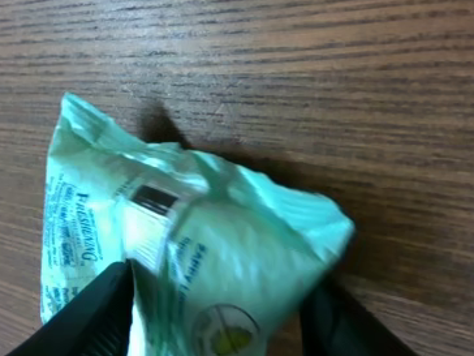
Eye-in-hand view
Q: Does the packet at column 233, row 240 lie closer than 1.2 inches to the tips of the claw? True or false?
A: true
